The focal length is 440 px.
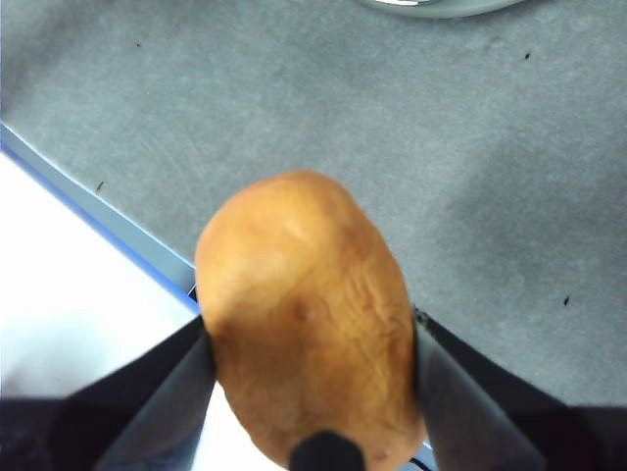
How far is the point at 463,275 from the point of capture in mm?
298

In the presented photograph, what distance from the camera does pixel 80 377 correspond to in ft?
1.13

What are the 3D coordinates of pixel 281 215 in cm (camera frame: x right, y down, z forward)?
(-1.0, -0.4, 10.6)

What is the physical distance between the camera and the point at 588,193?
0.946ft

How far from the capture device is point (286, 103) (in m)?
0.33

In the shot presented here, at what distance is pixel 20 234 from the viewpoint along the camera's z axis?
366 mm

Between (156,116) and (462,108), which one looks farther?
(156,116)

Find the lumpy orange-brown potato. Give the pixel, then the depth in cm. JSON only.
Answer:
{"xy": [309, 318], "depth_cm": 10.1}

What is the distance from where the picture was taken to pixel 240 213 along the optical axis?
10.9cm

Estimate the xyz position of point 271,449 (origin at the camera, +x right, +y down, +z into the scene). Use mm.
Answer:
(-12, 53, 108)

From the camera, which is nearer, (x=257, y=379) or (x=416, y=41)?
(x=257, y=379)

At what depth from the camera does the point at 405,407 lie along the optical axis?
109mm

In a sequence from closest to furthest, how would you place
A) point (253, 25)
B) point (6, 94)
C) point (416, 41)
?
1. point (416, 41)
2. point (253, 25)
3. point (6, 94)

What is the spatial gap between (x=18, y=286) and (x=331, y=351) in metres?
0.36

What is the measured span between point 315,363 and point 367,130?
0.802ft

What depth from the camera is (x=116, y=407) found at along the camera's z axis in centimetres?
7.4

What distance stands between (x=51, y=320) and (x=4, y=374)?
2.42 inches

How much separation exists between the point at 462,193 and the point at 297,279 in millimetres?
230
